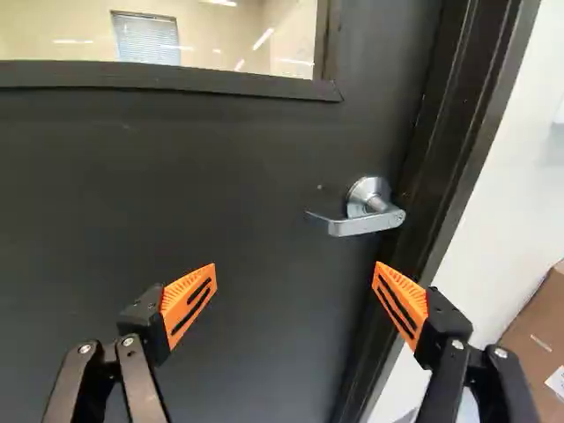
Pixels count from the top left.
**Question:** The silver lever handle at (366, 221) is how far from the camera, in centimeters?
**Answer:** 28

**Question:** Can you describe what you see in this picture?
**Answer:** A dark door with a metal lever and a window is in front of two orange-tipped gripper fingers, with a white wall and part of a cardboard box on the right.

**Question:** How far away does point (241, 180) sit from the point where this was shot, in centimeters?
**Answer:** 27

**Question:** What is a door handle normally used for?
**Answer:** It is used to unlatch a door so it can be opened or closed.

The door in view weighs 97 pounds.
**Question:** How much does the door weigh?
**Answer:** 97 pounds

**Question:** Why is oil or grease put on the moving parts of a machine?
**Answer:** It reduces friction and wear between the parts.

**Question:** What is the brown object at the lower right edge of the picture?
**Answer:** It is a cardboard box.

